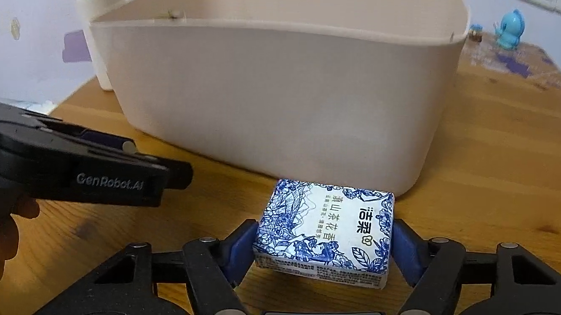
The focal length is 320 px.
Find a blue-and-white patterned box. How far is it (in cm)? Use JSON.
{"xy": [318, 231], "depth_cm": 13.1}
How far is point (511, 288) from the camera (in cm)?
6.2
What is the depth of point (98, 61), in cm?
32.0
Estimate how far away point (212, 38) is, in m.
0.15
